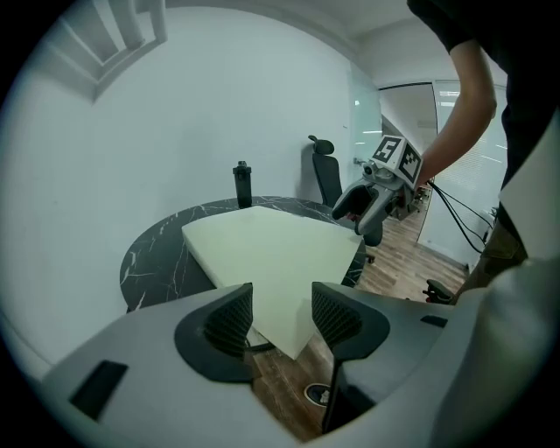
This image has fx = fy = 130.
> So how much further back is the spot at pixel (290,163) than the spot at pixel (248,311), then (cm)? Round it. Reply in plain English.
About 110 centimetres further away.
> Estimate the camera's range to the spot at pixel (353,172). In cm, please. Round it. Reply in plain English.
It's 165 centimetres away.
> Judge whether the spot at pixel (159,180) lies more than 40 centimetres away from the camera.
yes
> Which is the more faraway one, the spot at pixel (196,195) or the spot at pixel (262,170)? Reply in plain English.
The spot at pixel (262,170) lies farther out.
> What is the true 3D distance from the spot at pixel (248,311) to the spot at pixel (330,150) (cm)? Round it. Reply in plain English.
I get 146 centimetres.
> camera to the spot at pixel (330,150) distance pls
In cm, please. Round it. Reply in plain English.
Somewhere near 120 centimetres.
